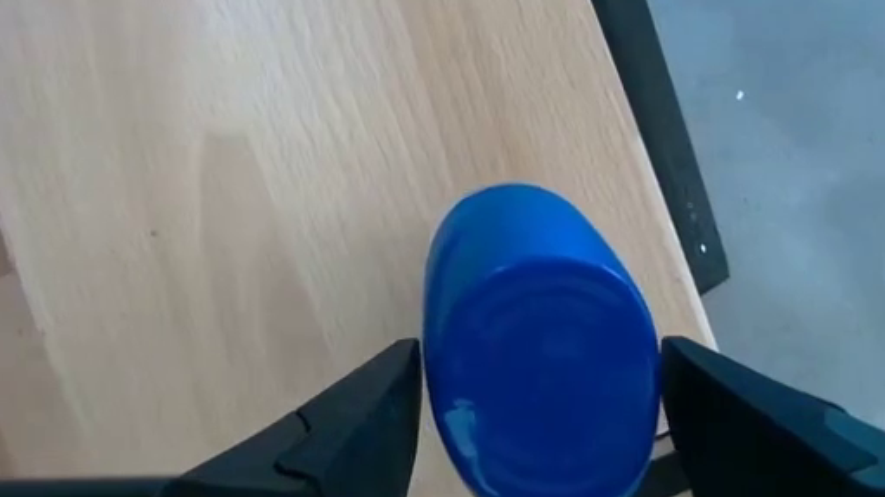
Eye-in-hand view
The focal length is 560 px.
how much to move the arm left or right and up or down so it lines up with the blue cap
Use inches. Tell me briefly.
Adjust 0.1 in left and 0.5 in up.
